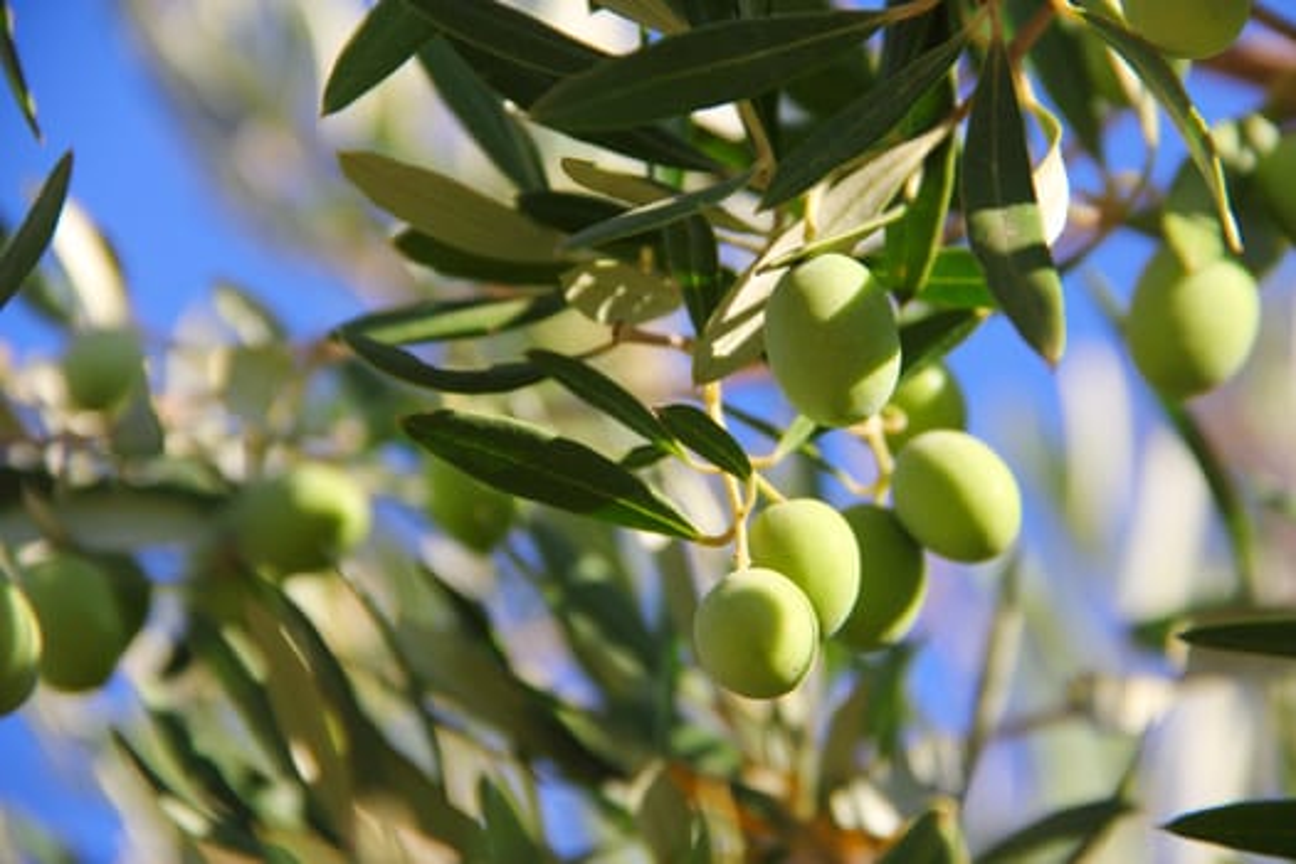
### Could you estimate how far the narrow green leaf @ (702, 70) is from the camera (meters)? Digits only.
0.336

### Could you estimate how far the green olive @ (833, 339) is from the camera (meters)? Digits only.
0.332

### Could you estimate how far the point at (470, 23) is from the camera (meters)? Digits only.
0.343

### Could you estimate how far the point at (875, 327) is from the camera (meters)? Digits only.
0.336

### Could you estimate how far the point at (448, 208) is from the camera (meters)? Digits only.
0.394

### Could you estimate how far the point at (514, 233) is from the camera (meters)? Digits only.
0.401

